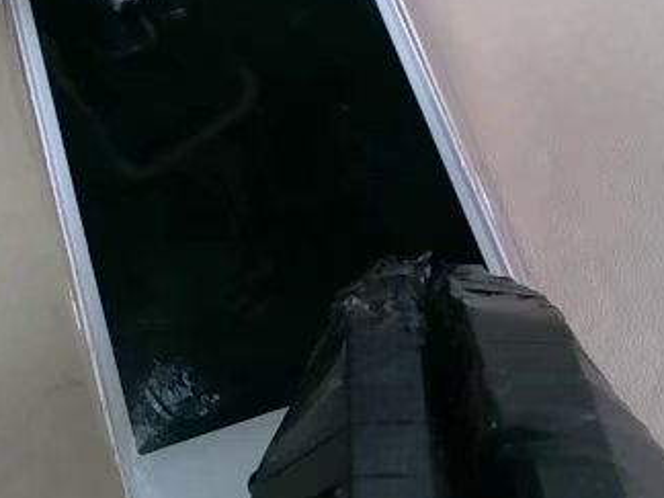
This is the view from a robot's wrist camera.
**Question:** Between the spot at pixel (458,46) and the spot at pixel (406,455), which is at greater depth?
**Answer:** the spot at pixel (458,46)

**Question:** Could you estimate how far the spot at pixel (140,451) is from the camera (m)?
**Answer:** 0.114 m

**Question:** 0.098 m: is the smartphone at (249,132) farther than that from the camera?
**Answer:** yep

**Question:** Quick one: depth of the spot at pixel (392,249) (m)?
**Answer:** 0.118 m

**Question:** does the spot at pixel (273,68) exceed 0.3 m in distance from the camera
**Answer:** nope

